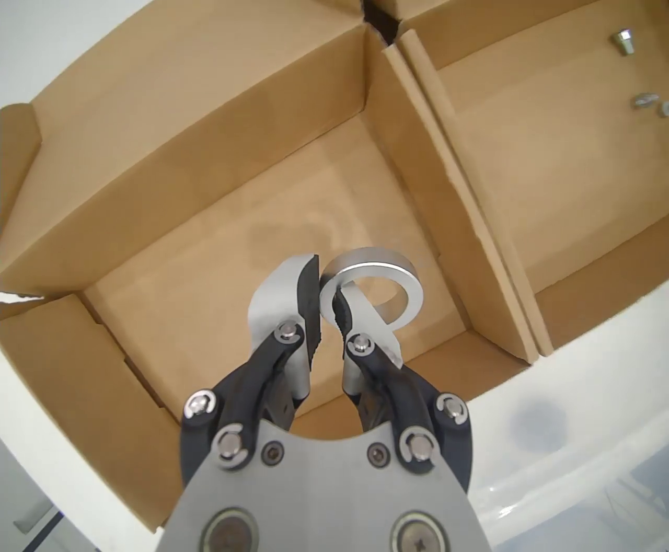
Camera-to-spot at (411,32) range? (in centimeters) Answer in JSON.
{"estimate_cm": 12.3}

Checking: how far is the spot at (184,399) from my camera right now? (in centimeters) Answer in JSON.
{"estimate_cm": 23.1}

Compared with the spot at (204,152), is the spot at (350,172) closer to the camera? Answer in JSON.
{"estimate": false}

